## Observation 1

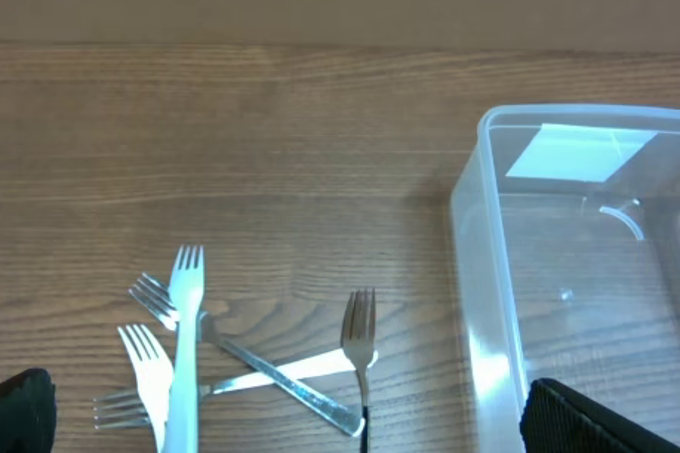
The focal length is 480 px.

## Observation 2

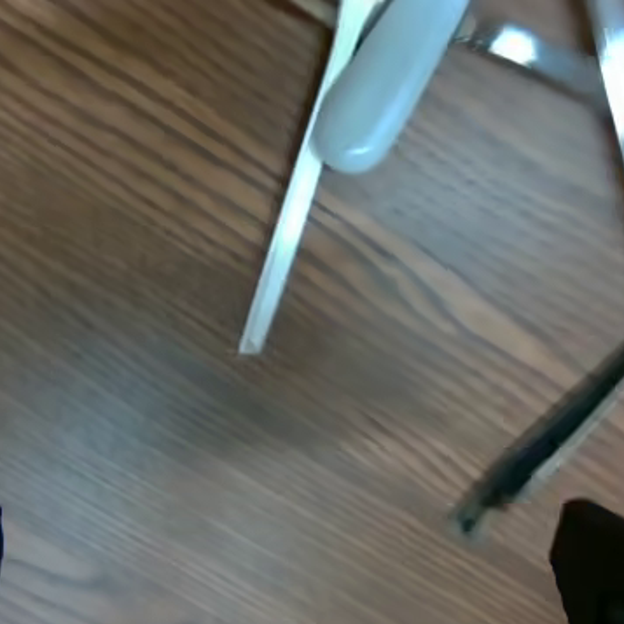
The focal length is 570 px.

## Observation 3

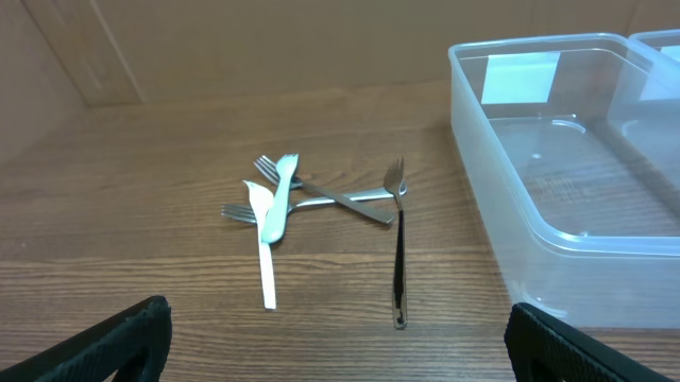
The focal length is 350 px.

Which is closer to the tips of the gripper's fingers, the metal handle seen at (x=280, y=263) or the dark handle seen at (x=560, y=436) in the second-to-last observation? The metal handle
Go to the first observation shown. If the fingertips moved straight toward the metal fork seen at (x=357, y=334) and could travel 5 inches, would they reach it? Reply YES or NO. NO
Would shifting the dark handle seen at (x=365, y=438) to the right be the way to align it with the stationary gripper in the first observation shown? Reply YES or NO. NO
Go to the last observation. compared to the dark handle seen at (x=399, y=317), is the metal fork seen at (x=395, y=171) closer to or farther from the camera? Farther
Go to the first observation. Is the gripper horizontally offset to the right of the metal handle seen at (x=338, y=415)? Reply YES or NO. NO
